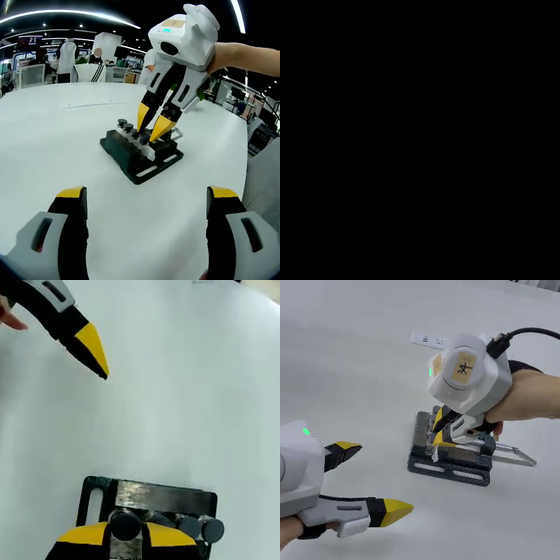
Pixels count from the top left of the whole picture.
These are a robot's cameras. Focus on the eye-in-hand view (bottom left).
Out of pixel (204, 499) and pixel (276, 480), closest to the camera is pixel (204, 499).
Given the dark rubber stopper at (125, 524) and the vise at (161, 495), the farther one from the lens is the vise.
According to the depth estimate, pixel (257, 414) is 9.8 inches from the camera.
